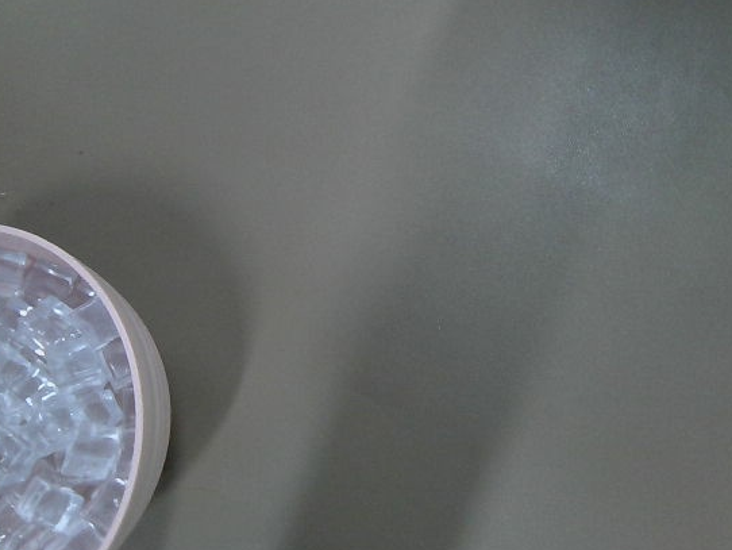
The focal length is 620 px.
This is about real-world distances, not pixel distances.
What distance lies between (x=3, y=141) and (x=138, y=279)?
14.5cm

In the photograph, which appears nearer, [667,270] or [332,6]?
[667,270]

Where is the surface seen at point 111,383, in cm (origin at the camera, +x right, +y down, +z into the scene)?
(-13.4, 5.7, 33.0)

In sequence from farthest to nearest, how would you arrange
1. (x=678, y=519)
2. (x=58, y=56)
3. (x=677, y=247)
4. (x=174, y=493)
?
(x=58, y=56) > (x=174, y=493) > (x=677, y=247) > (x=678, y=519)

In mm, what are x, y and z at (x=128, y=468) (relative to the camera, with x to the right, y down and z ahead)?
(-123, 100, 324)

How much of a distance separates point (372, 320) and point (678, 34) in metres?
0.245

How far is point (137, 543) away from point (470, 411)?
214 millimetres

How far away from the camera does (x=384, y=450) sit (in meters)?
0.354

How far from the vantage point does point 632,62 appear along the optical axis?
0.365 m

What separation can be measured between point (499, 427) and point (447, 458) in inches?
1.32

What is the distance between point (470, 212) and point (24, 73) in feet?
1.065

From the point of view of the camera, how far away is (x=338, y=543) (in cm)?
35.1

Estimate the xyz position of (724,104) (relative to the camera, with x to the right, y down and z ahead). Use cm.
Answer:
(20.3, -9.6, 35.2)

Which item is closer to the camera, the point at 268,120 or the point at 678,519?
the point at 678,519

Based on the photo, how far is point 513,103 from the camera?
1.226 ft

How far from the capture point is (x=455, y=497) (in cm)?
34.4

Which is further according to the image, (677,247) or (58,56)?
(58,56)

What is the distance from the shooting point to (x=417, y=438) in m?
0.352

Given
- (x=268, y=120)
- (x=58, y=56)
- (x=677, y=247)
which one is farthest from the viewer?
(x=58, y=56)

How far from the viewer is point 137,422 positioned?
0.285 meters

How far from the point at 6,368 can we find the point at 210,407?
0.366ft

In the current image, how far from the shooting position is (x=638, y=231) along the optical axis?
1.145 ft

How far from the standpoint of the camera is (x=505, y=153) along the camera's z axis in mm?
369
